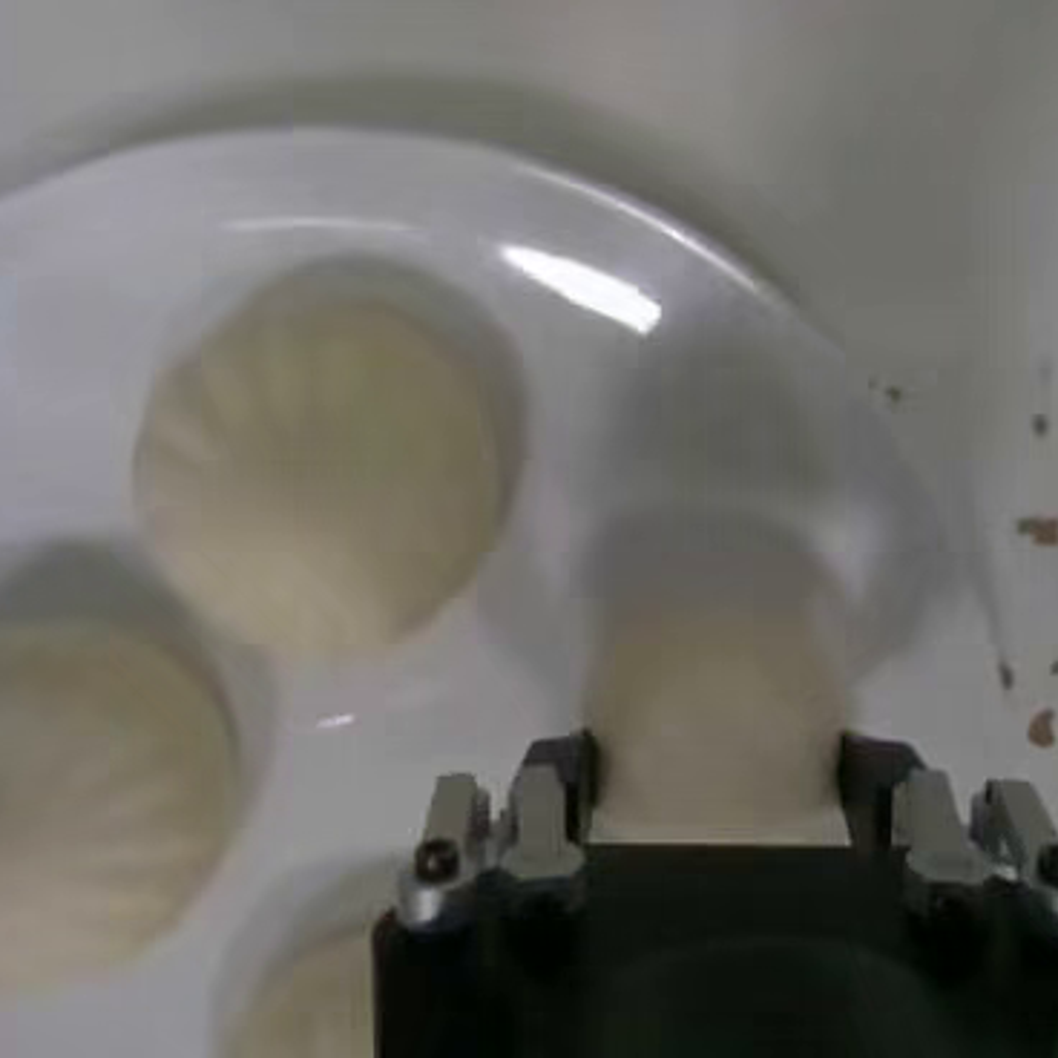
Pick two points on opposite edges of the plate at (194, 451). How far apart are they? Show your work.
True span ≈ 18.8 cm
Edge pixels: (67, 174), (387, 869)
Span in the image = √((387 − 67)² + (869 − 174)²) = 765 px
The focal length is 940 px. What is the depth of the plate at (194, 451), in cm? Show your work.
Depth = focal length × true span ÷ span in the image = 940 × 18.8 ÷ 765 = 23.1 cm
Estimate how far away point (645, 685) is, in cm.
22.8
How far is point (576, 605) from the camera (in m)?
0.255
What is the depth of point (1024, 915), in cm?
14.6
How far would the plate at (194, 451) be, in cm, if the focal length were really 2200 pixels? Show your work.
Depth = focal length × true span ÷ span in the image = 2200 × 18.8 ÷ 765 = 54.1 cm
